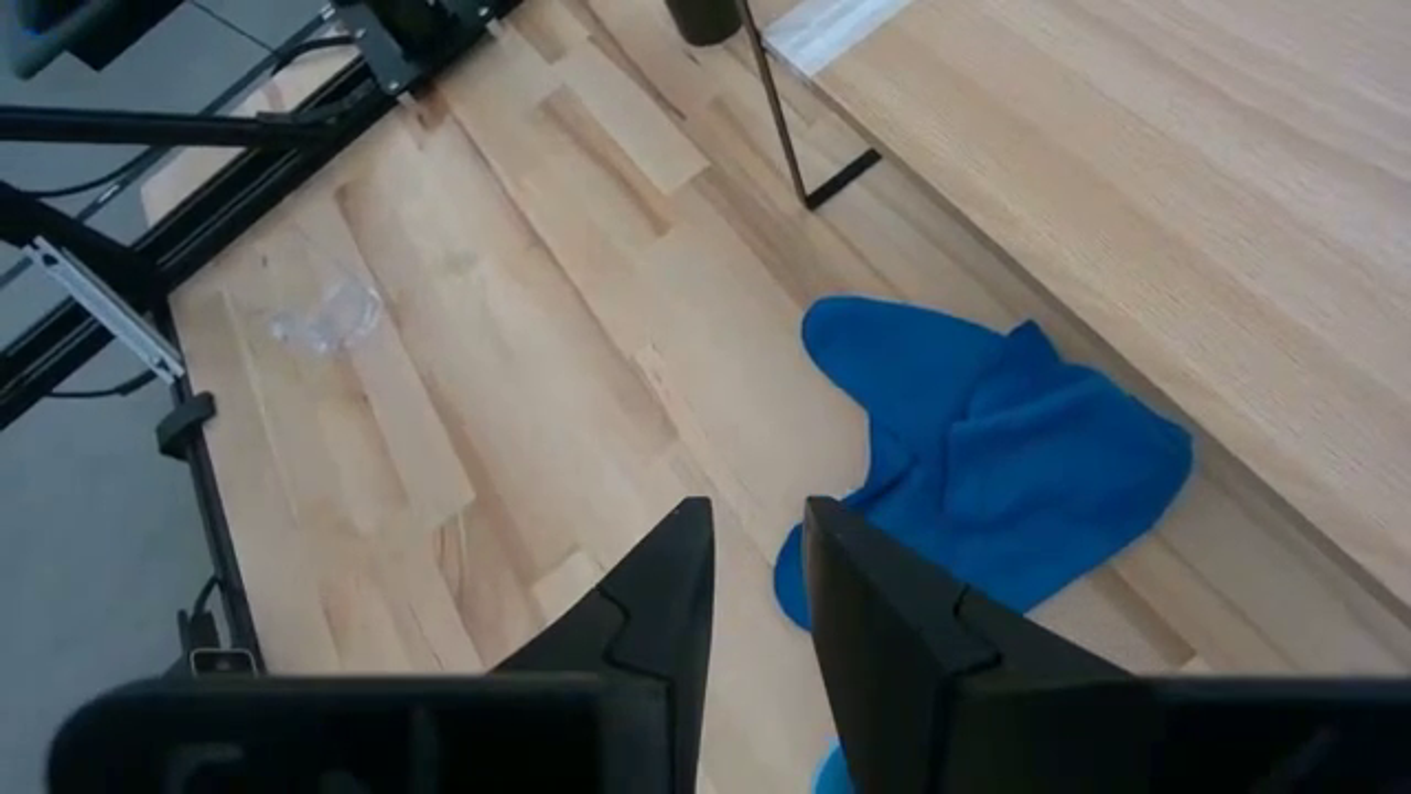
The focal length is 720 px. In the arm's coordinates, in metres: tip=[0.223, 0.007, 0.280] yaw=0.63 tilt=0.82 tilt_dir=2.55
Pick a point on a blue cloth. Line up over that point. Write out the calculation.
Blue cloth: pixel (1030, 466)
Spot straight below the gripper: (918, 648)
Gap right in the picture ≈ 0.065 m
Gap up in the picture ≈ 0.085 m
Picture right, in the arm's axes = (cos(yaw), sin(yaw)) = (cos(0.63), sin(0.63)) = (0.808, 0.589)
Picture up, in the arm's axes = (-sin(yaw), cos(yaw)) = (-0.589, 0.808)
Move = gap right × picture right + gap up × picture up = 0.065 × (0.808, 0.589) + 0.085 × (-0.589, 0.808) = (0.002, 0.107) m
Target = tip + move = (0.223, 0.007) + (0.002, 0.107) = (0.225, 0.114) m
Length of the move = √(0.002² + 0.107²) = 0.107 m
Lined up before moving (within 0.02 m)? 0.107 ≥ 0.02, so no
